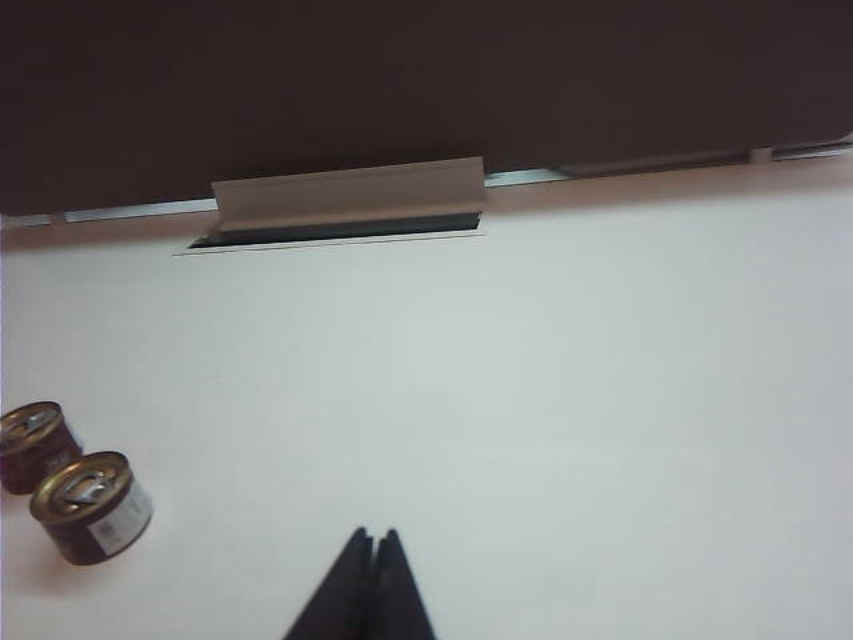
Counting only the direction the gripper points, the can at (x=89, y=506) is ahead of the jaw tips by 16.4 centimetres.
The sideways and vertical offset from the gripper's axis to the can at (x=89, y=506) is 18.3 centimetres to the left and 18.0 centimetres down.
